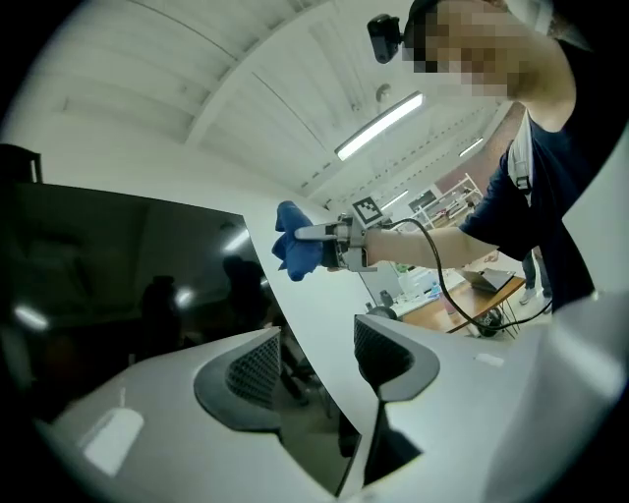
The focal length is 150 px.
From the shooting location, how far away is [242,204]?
1.049 metres

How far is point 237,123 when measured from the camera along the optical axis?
38.80 inches

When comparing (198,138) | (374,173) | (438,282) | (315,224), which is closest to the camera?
(198,138)

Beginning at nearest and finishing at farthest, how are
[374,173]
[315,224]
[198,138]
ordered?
1. [198,138]
2. [315,224]
3. [374,173]

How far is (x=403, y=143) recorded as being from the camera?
2.240 m

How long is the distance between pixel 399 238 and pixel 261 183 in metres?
1.552

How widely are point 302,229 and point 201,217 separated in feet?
0.725

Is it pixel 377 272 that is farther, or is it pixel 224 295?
pixel 377 272

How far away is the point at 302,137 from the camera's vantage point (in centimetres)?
144.8

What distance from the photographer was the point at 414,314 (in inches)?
49.66

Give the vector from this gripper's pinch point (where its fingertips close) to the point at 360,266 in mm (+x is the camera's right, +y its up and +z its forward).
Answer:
(79, 14, 181)

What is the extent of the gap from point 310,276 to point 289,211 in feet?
3.226

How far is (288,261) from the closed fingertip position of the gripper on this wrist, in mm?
191

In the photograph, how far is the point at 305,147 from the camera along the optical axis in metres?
1.608

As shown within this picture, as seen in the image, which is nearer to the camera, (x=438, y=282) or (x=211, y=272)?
(x=211, y=272)

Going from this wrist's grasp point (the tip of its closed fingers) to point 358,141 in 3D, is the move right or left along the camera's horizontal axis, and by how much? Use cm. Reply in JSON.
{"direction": "right", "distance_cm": 41.6}

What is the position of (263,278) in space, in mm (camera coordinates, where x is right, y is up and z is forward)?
(-125, -75, 336)

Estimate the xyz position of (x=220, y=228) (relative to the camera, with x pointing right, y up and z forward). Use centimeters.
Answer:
(-21.9, 4.3, 30.2)

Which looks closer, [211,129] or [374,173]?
[211,129]

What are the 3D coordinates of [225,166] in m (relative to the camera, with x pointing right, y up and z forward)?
(-0.805, 0.712, 1.092)

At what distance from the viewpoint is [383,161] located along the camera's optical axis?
2.575m

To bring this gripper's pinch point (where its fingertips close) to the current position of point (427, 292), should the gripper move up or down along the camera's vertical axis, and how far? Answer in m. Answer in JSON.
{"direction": "down", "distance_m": 0.470}

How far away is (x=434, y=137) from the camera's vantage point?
227.8 cm

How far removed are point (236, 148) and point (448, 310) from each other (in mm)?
2400

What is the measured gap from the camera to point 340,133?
5.267ft

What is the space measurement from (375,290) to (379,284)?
110 mm

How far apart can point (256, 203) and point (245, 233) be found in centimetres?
96.4
